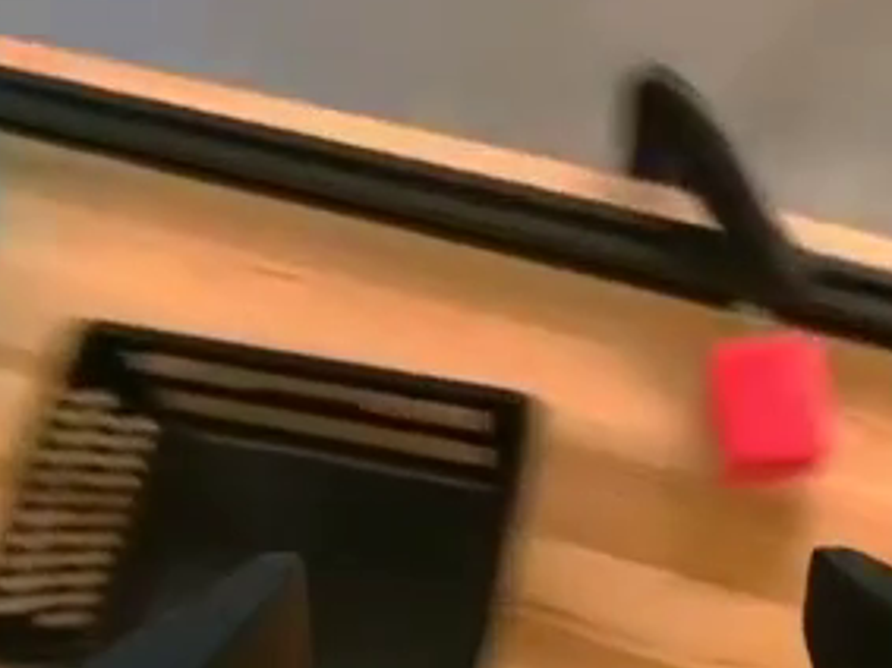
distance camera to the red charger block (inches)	12.6
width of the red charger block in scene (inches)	1.4
